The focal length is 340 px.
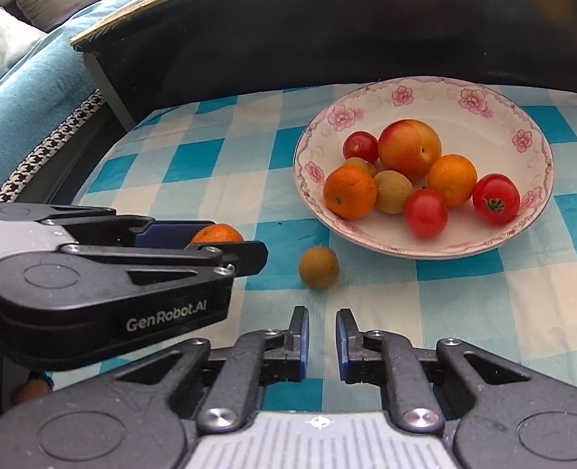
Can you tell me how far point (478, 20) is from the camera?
22.4cm

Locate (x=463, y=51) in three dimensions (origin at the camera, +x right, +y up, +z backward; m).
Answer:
(0.160, 0.173, -0.256)

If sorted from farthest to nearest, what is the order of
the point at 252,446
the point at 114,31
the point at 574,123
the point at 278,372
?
1. the point at 114,31
2. the point at 574,123
3. the point at 278,372
4. the point at 252,446

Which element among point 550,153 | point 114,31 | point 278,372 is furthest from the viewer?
point 114,31

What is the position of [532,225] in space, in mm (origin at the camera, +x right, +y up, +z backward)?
(161, 6, -186)

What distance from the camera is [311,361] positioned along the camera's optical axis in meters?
0.19

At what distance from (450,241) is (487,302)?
0.04 m

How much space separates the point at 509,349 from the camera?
15.1 cm

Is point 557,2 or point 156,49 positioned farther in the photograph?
point 156,49

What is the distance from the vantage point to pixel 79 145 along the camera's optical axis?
1.417ft

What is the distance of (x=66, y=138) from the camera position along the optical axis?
0.40m

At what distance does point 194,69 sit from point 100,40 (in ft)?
0.44

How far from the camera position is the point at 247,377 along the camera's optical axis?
0.07 meters

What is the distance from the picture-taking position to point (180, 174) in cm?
31.9

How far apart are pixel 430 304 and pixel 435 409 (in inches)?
5.45

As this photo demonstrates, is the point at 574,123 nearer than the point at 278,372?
No

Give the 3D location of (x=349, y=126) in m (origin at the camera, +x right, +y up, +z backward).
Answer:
(0.050, 0.089, -0.271)

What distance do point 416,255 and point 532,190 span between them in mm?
96

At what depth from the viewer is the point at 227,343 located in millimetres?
207

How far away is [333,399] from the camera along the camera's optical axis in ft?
0.56

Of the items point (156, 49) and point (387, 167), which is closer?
point (387, 167)

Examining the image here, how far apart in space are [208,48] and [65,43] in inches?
11.01

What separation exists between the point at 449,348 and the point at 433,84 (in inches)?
9.82
